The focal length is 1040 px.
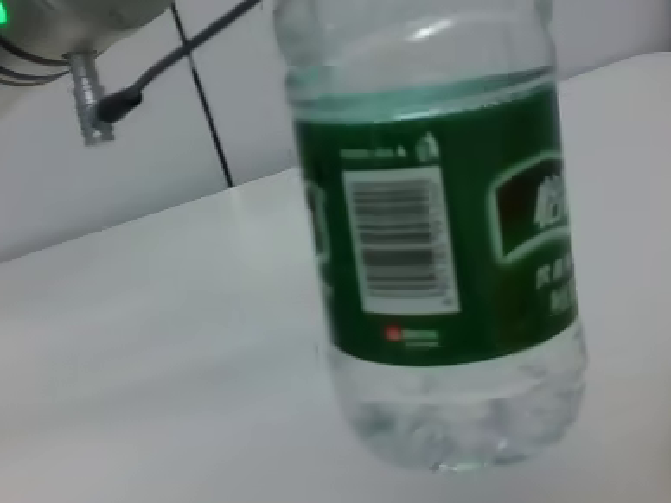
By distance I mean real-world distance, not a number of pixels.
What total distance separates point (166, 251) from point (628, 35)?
39.4cm

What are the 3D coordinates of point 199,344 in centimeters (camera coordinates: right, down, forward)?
(-7.4, 5.1, 57.4)

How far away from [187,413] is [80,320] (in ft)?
0.48

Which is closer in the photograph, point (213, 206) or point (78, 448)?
point (78, 448)

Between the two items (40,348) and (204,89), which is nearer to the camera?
(40,348)

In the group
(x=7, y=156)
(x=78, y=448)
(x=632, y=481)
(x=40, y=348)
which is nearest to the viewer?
(x=632, y=481)

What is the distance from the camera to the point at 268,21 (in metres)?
0.74

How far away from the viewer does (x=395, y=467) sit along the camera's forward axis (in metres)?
0.44

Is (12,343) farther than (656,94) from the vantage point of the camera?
No

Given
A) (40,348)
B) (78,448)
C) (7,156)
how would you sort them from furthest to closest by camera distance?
(7,156) > (40,348) > (78,448)

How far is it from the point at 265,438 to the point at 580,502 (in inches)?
5.86

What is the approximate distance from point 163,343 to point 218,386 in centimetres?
6.8

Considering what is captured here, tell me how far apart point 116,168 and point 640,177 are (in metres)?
0.36

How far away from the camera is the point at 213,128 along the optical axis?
76.8 cm

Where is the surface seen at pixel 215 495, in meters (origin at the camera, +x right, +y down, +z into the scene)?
(-0.051, 0.104, 0.454)

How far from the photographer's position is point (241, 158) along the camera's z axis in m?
0.78

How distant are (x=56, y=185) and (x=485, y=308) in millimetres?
546

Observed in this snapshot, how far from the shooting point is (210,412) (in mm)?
512

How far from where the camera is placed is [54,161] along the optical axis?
2.410ft

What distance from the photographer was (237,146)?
0.78 meters

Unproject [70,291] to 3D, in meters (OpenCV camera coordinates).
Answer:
(-0.171, 0.025, 0.676)

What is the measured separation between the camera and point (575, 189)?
0.64m

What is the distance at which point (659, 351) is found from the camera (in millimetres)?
472
